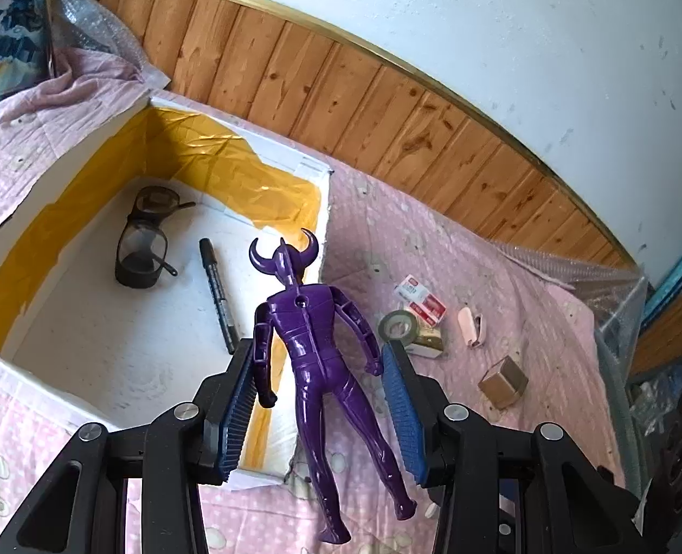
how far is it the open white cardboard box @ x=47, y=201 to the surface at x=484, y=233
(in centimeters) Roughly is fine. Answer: 78 cm
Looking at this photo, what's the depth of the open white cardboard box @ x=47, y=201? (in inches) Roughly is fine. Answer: 7 in
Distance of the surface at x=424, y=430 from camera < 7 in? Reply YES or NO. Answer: YES
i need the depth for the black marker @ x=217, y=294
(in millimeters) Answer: 308 mm
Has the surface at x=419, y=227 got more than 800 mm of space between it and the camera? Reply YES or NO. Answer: NO
